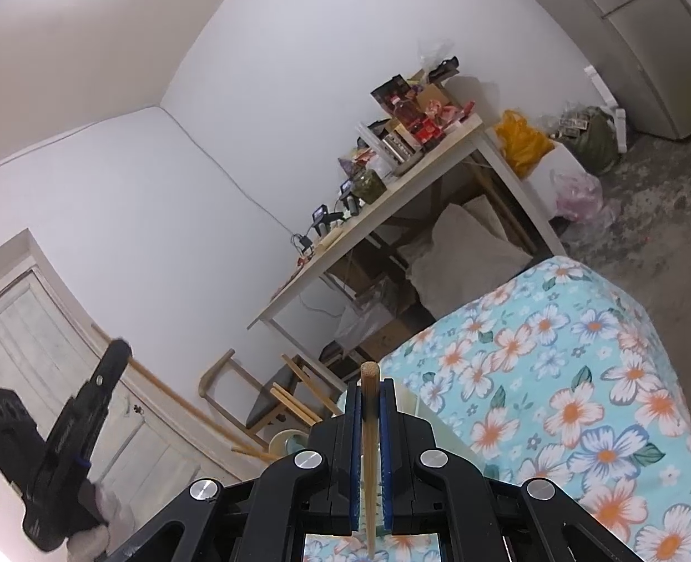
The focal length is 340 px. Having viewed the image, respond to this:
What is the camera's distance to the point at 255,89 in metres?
2.16

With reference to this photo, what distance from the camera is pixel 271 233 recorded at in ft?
8.48

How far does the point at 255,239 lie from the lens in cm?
243.0

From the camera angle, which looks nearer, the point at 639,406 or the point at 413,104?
the point at 639,406

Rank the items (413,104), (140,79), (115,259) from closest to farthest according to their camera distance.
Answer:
(413,104), (115,259), (140,79)

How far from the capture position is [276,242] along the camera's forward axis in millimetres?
2563

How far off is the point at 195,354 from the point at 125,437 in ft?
2.01

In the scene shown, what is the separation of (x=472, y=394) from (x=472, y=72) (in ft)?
6.51

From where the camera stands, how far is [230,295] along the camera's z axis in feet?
6.67

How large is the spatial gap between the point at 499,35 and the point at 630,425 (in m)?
2.15

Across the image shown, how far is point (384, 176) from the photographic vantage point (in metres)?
1.34

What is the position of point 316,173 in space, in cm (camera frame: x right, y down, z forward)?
(-21.7, -76.5, 235.3)

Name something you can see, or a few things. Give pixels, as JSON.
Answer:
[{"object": "light tan wooden chopstick", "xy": [368, 444]}]

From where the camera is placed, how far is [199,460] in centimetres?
155.5

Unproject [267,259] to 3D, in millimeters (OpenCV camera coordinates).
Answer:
(-557, -157, 2411)

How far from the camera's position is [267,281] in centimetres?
229.3

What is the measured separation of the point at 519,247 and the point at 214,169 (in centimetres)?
229.7

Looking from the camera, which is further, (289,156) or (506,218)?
(289,156)
